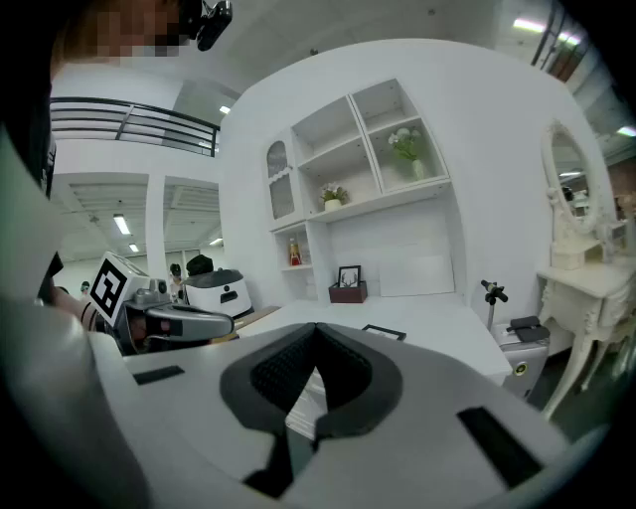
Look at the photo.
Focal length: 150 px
[request] Can you tell me whether pixel (206, 152) or pixel (294, 126) is closer to the camera?
1) pixel (206, 152)
2) pixel (294, 126)
[reply] 2) pixel (294, 126)
[request] does pixel (257, 213) sit further than 3 m away from the lens
1) Yes
2) No
[reply] 2) No
[request] From where the camera sits, does pixel (298, 185) lie nearer than pixel (197, 210)?
1) Yes
2) No
[reply] 1) Yes
[request] please estimate depth for pixel (246, 182)
1) 1.47 m
2) 0.73 m
[reply] 1) 1.47 m
[request] How far back from the lens is pixel (195, 197)?
1) 3.97 m
2) 2.32 m
3) 1.36 m
4) 6.78 m
[reply] 2) 2.32 m
